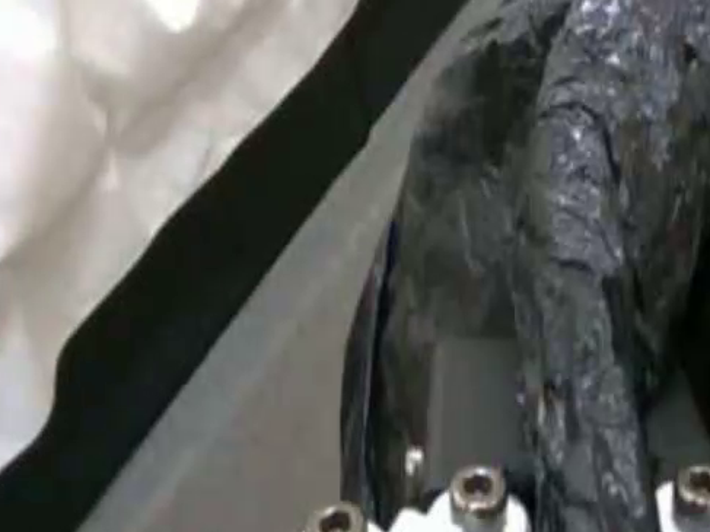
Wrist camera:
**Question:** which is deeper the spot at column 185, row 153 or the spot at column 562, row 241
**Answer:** The spot at column 185, row 153

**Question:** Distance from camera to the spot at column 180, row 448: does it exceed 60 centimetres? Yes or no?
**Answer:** No

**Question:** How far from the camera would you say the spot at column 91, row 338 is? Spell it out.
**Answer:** Thirty-eight centimetres

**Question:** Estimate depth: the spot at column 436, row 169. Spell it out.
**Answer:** Fourteen centimetres

